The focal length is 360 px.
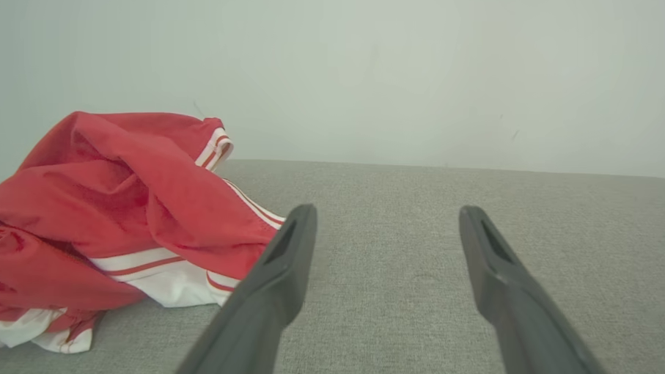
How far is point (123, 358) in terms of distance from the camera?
0.781ft

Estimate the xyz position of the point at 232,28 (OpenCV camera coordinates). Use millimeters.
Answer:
(-169, -270, 641)

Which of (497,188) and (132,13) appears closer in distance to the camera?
(497,188)

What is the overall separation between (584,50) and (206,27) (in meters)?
0.66

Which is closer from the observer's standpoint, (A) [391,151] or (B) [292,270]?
(B) [292,270]

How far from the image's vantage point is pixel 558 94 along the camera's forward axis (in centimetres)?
60.4

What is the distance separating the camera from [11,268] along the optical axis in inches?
8.55

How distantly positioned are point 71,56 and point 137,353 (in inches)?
26.28

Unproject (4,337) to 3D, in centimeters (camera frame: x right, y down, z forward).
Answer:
(-20.3, 9.3, 22.9)

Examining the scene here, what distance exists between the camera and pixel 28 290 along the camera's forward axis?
0.734 feet

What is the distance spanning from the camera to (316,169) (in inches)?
18.77

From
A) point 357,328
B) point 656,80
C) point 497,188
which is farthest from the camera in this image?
point 656,80

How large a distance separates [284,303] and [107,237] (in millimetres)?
211

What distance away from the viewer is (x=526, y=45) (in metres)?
0.58

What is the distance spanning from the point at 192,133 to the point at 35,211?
5.47 inches

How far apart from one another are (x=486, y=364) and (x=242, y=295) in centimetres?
19.9

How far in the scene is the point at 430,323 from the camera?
23.8cm

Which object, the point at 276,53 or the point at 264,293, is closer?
the point at 264,293

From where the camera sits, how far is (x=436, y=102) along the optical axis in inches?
25.22

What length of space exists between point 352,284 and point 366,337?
0.05 metres

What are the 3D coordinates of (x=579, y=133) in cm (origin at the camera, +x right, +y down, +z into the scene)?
(46.9, -10.4, 62.3)

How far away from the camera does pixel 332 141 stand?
697 millimetres

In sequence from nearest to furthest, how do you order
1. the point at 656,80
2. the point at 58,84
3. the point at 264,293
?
the point at 264,293
the point at 656,80
the point at 58,84
